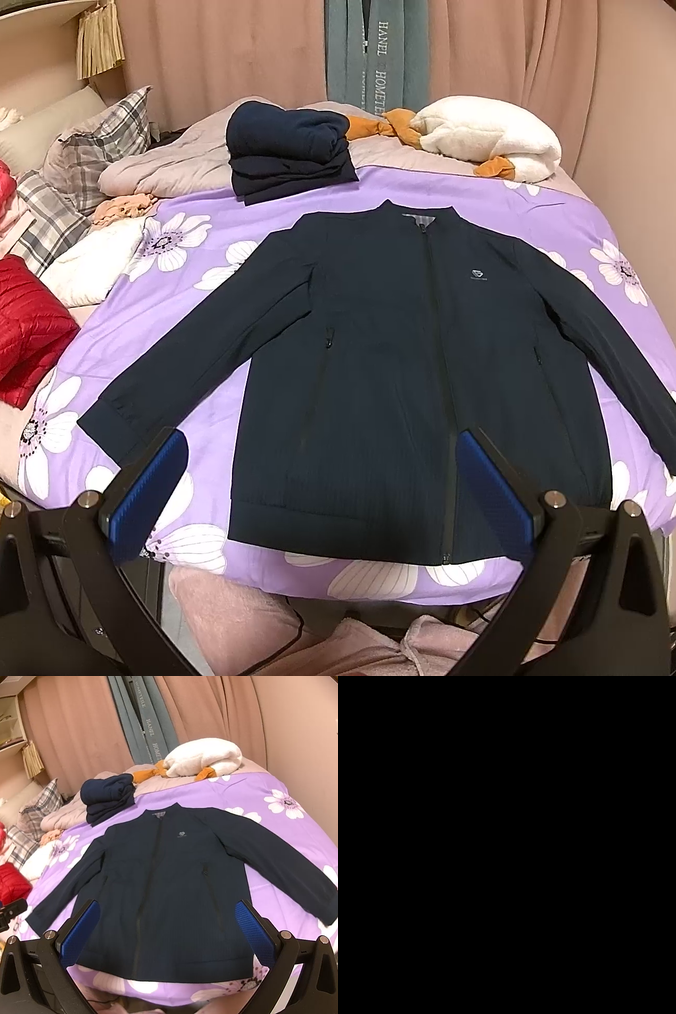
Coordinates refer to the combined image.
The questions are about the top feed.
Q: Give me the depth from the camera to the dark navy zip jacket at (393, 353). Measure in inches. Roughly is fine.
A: Approximately 16 inches
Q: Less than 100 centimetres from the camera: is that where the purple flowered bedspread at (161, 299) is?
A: Yep
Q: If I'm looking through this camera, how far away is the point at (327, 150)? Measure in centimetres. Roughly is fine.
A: Approximately 68 centimetres
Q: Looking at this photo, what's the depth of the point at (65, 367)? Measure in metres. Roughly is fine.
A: Approximately 0.41 metres
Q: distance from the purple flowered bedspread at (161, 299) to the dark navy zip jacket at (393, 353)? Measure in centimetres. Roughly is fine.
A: Approximately 42 centimetres
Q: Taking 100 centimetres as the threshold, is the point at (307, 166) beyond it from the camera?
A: Nope
